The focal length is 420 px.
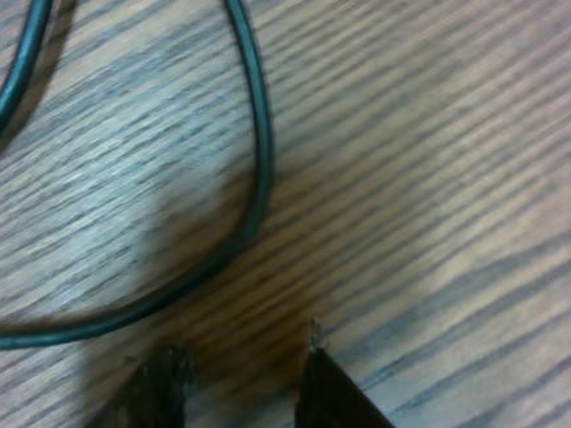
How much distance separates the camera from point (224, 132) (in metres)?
0.096

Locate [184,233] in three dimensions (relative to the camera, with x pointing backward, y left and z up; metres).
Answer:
(-0.096, 0.024, -0.004)

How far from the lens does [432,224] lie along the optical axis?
0.335 feet

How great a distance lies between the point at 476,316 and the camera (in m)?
0.104

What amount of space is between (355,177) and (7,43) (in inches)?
3.39

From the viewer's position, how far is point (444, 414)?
104 mm

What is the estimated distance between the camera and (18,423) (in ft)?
0.306

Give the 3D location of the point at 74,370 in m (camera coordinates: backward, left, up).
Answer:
(-0.094, 0.049, -0.037)

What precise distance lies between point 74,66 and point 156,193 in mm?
35

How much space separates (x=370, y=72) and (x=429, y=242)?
42 millimetres

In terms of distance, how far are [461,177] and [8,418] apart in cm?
12.0

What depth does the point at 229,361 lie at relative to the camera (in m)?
0.098

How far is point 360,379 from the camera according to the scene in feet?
0.333

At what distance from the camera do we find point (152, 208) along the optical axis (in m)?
0.095

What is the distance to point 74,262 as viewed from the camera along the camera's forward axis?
9.4 centimetres

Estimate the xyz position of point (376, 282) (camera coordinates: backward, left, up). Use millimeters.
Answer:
(-101, -21, -16)

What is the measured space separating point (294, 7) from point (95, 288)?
0.080m

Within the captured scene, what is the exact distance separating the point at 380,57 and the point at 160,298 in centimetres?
7.5
